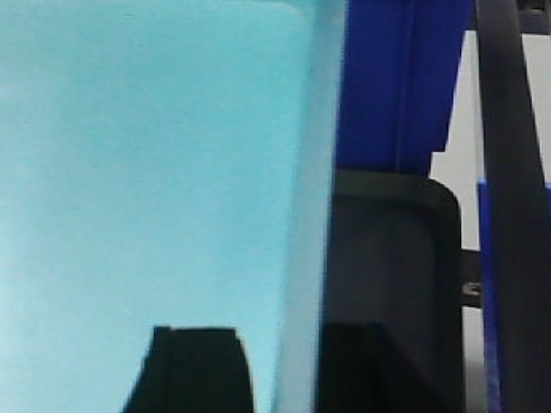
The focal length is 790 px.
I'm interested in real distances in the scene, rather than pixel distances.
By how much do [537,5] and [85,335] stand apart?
77.3 cm

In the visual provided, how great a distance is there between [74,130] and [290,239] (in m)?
0.11

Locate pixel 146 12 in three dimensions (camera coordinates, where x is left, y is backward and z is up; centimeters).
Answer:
(3.8, -23.3, 5.8)

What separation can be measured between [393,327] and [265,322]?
0.26 m

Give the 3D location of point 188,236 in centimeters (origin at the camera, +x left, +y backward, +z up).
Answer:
(2.4, -21.4, -0.8)

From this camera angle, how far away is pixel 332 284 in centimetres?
48.4

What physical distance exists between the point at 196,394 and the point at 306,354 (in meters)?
0.01

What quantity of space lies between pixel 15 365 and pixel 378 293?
1.008ft

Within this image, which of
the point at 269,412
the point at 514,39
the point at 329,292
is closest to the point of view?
the point at 269,412

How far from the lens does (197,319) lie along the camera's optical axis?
0.694ft

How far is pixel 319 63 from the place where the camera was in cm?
14.1

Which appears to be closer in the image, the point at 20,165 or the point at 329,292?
the point at 20,165

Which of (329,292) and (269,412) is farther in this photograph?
(329,292)

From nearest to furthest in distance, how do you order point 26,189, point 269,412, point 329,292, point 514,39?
point 269,412
point 26,189
point 329,292
point 514,39

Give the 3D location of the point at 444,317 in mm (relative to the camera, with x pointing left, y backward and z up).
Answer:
(-97, -464, -64)

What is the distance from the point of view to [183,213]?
214 mm

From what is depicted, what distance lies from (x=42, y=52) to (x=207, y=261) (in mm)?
76

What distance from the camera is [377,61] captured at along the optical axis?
0.53m

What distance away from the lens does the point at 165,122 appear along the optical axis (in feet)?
0.71

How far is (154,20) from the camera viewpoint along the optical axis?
0.760ft

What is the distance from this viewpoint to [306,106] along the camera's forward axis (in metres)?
0.14

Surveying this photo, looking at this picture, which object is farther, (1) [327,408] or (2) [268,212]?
(2) [268,212]

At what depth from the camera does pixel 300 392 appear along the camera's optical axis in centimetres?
9.3
